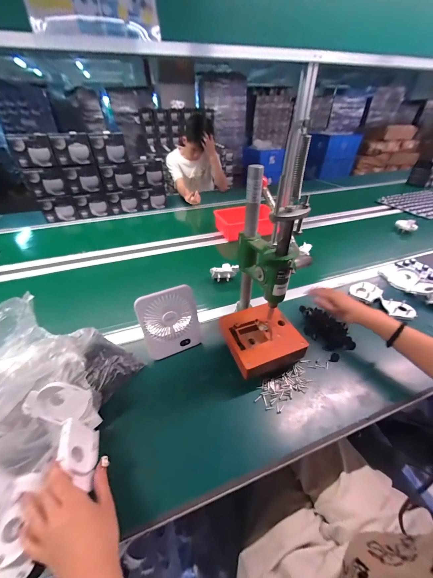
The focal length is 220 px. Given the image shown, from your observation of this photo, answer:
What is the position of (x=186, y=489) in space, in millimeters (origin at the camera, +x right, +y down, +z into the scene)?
(-56, 378, 415)

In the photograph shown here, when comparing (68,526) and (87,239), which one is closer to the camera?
(68,526)

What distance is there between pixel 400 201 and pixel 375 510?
1.462m

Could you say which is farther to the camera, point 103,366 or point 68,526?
point 103,366

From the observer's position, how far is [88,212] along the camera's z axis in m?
1.238

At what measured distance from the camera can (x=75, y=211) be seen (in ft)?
3.938

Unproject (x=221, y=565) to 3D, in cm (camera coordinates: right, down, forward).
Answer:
(1.0, 53.0, 42.2)

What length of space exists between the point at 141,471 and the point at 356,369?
0.492 m

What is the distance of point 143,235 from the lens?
1381 millimetres

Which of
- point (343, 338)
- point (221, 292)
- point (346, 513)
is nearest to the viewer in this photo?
point (346, 513)

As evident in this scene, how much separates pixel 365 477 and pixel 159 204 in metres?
1.440

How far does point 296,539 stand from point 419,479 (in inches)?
11.37

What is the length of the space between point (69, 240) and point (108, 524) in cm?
126.1

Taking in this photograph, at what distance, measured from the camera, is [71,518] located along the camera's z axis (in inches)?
10.97

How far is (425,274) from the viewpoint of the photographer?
0.721 m

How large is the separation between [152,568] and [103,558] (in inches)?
14.08

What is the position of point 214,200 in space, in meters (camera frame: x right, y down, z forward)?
(-0.013, -0.598, 1.437)

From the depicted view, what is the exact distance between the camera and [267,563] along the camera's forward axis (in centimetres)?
37.3

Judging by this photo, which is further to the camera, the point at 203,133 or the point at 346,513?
the point at 203,133

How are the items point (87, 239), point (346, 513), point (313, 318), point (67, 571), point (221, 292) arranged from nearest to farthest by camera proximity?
point (67, 571), point (346, 513), point (313, 318), point (221, 292), point (87, 239)

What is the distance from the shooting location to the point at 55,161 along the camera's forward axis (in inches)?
41.41

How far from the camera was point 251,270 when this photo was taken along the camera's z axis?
0.471 m

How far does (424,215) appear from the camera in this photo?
3.724 ft
